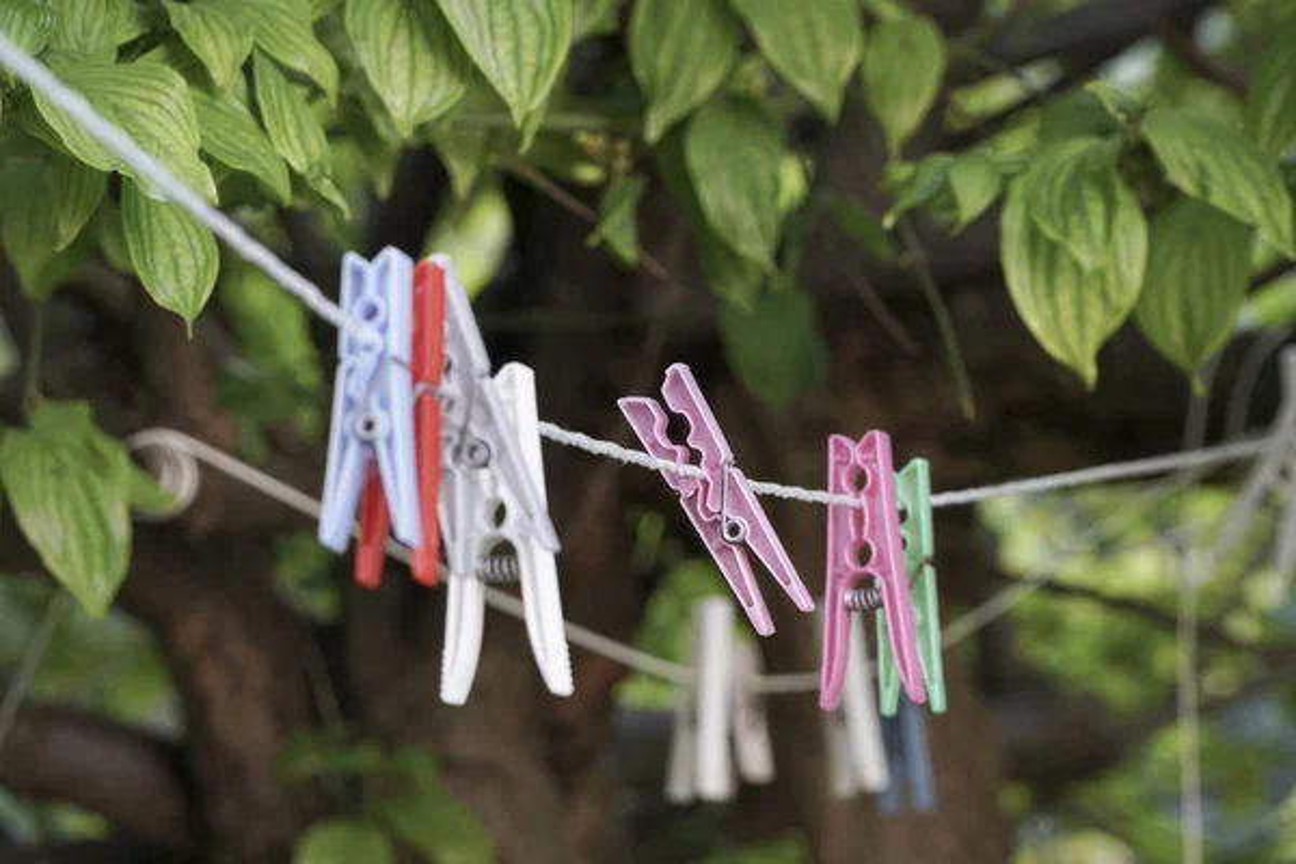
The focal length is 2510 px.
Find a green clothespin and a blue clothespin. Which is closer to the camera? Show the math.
Green clothespin: at (919, 592), depth ≈ 66.3 cm
Blue clothespin: at (372, 402), depth ≈ 55.7 cm
Compare the depths: 55.7 < 66.3
Answer: blue clothespin
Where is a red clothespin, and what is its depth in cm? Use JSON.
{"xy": [422, 441], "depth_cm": 56.7}
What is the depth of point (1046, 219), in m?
0.662
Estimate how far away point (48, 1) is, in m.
0.590
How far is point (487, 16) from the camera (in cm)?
61.3
